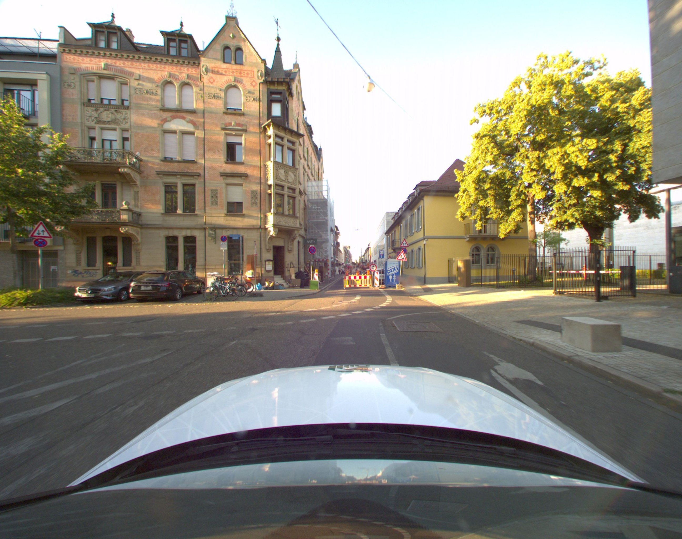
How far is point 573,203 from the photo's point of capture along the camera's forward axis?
16.3 meters

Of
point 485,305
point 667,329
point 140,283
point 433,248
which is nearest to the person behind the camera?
point 667,329

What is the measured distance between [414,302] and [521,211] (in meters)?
12.4

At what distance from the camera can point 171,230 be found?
18046 millimetres

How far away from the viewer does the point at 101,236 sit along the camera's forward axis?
1751 centimetres

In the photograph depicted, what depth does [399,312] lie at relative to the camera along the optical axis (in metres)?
8.81

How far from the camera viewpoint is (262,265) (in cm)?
1883

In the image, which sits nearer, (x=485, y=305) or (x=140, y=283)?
(x=485, y=305)

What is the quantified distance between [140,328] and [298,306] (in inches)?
200

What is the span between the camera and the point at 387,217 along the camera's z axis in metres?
49.7

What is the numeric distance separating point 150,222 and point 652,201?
115 feet

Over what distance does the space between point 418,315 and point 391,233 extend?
36.2 m

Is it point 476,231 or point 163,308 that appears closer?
point 163,308

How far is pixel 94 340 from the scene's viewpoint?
573cm

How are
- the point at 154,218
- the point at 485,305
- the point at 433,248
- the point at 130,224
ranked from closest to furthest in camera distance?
the point at 485,305, the point at 130,224, the point at 154,218, the point at 433,248

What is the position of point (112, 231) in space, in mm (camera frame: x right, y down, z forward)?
(-16061, -2447, 17575)

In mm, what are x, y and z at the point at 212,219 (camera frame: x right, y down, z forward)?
(-9600, -3471, 18395)

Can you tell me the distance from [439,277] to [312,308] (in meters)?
15.5

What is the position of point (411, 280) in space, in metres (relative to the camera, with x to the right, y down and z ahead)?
(7.24, 1.33, 28.23)

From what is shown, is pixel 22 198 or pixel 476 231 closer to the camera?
pixel 22 198

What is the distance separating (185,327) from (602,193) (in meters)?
21.2

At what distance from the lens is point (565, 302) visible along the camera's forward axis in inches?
405

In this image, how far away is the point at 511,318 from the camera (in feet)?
25.2
